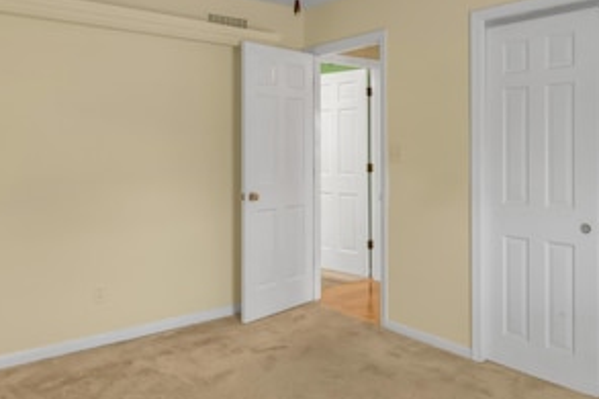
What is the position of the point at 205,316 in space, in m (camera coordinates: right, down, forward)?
(-0.76, 0.90, 4.09)

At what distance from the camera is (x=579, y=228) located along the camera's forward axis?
2973mm

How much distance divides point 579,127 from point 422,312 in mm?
1594

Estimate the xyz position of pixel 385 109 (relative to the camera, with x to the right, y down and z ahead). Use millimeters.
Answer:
(630, -688, 3804)

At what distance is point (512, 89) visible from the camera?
317cm

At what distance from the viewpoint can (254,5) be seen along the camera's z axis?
417cm

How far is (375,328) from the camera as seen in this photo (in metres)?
3.98

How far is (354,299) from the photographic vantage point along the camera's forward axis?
15.5 ft

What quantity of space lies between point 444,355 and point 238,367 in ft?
4.47

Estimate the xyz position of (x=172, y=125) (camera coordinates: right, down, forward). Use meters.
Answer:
(-0.97, -0.57, 3.79)

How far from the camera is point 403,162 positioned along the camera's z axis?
147 inches

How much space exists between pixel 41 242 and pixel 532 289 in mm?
3080

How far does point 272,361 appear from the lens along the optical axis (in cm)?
336

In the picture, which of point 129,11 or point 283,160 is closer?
point 129,11

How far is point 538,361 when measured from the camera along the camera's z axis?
10.4 feet

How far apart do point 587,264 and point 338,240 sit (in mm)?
3004

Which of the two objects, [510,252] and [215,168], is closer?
[510,252]

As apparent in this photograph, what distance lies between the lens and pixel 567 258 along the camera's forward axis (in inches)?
120

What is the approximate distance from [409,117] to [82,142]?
2.28 metres

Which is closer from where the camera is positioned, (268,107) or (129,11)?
(129,11)

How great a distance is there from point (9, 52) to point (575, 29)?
132 inches
